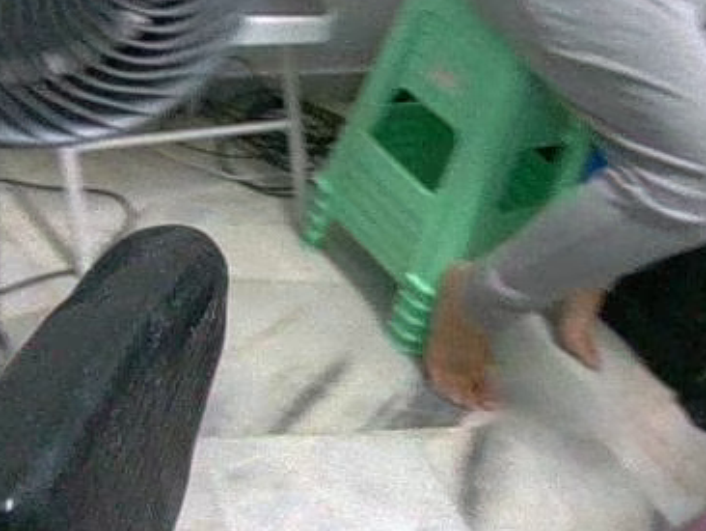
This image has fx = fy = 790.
With pixel (191, 244) set to zero depth, pixel (490, 47) sits at 93 centimetres.
From where the picture was taken, pixel (380, 477) is about 104 centimetres away.
From the viewpoint of this photo, pixel (595, 504) is 108 centimetres away.
Between pixel (384, 238) and pixel (236, 464), the one lying at greater depth is pixel (384, 238).
Pixel (85, 286) sits 8 centimetres from the camera.
